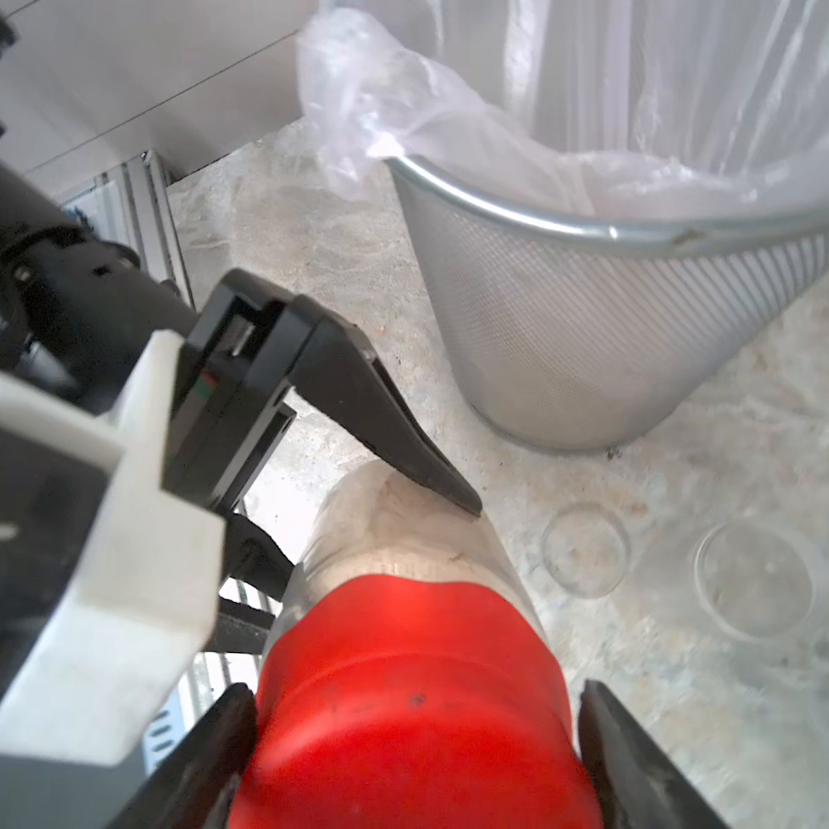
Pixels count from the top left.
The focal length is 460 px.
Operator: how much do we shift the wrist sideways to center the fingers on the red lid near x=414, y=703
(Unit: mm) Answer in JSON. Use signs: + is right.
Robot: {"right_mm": 1}
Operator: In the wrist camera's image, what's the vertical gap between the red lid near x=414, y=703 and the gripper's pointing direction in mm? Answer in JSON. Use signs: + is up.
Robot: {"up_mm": 20}
